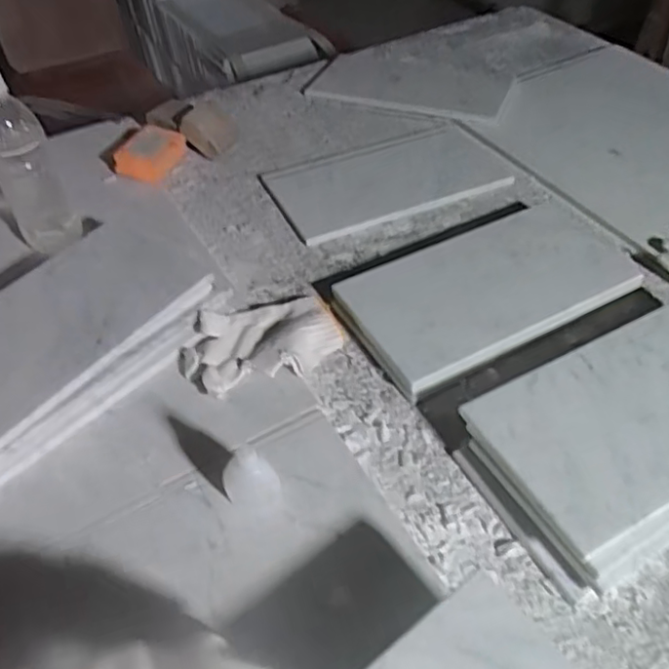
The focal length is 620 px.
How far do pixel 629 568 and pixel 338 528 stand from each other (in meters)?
0.223

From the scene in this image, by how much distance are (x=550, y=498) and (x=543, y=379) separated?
0.118m

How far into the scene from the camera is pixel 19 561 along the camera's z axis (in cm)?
48.9

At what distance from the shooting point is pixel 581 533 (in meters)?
0.465

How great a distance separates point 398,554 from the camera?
0.477 m

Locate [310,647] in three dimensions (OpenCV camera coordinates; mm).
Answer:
(-17, 217, 429)

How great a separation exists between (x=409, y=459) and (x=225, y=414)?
0.175 m

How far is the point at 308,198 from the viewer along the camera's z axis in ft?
2.677

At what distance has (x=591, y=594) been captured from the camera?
1.566 ft

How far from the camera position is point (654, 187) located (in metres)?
0.841

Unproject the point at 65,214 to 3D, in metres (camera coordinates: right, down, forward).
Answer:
(-0.317, -0.142, 0.731)

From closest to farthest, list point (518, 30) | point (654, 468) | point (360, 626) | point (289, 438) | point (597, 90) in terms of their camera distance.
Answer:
point (360, 626)
point (654, 468)
point (289, 438)
point (597, 90)
point (518, 30)

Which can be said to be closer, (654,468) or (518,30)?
(654,468)

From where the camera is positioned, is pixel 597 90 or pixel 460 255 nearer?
pixel 460 255

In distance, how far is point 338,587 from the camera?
0.462m

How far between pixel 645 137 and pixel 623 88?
138 mm

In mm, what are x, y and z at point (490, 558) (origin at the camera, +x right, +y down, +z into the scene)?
(126, 181, 500)

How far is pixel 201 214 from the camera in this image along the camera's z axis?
79.9 cm

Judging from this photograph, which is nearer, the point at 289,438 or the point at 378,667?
the point at 378,667

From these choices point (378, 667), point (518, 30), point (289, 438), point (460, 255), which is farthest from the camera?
point (518, 30)

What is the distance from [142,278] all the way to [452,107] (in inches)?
23.49

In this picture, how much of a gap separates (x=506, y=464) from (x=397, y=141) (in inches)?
22.34

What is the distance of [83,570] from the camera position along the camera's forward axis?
0.484 meters
